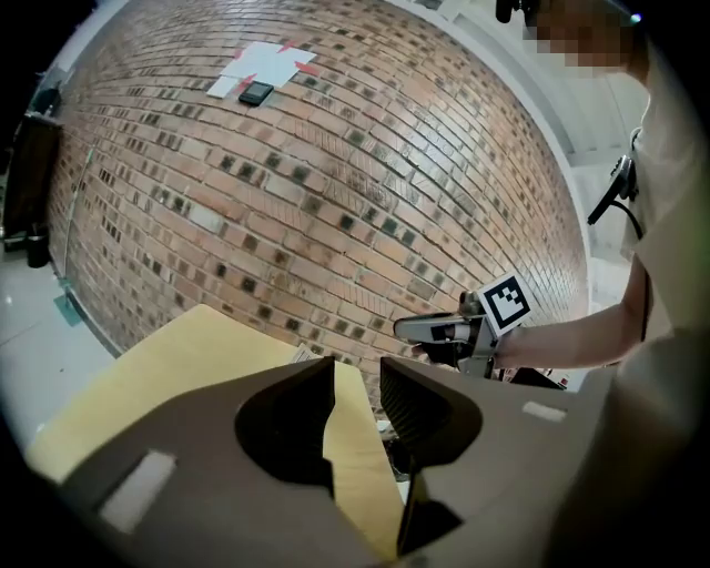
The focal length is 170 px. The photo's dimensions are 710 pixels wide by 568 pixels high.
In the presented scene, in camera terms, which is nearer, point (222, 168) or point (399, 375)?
point (399, 375)

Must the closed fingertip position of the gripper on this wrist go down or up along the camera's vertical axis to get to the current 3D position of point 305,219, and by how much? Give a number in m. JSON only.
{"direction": "up", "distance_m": 0.228}

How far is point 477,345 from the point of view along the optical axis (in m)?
0.178

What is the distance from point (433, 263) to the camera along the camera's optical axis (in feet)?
1.813

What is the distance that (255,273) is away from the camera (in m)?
0.456

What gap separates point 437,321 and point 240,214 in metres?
0.543

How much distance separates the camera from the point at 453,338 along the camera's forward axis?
0.663 feet

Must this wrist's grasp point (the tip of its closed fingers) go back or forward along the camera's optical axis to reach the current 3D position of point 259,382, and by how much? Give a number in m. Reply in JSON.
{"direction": "back", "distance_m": 0.056}

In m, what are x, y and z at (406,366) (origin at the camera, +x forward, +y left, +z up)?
(0.079, -0.026, -0.045)

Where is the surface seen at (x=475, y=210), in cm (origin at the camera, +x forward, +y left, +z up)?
(53.4, -45.8, 27.1)

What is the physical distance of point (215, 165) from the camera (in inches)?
13.80

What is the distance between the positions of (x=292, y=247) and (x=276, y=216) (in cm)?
10.0

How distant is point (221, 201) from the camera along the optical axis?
38.4 centimetres

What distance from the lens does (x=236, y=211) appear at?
1.318 feet

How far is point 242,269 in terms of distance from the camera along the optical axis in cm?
44.5

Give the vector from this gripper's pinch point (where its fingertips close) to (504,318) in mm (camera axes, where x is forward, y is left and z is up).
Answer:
(52, -173, 7)

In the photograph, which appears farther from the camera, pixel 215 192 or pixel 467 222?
pixel 467 222

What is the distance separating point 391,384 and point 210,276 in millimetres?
592

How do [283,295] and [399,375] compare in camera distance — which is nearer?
[399,375]

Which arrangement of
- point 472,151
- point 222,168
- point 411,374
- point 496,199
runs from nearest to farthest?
point 411,374, point 222,168, point 472,151, point 496,199

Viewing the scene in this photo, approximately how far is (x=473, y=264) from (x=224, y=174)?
3.005 ft

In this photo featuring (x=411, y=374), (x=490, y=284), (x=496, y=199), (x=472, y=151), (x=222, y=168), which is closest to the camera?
(x=411, y=374)

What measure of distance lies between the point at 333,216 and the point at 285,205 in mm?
139

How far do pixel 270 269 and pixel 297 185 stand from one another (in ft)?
0.830

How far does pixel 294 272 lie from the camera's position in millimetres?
477

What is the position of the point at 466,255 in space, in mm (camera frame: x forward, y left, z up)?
(572, -426, 97)

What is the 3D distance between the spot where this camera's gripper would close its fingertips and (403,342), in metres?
0.563
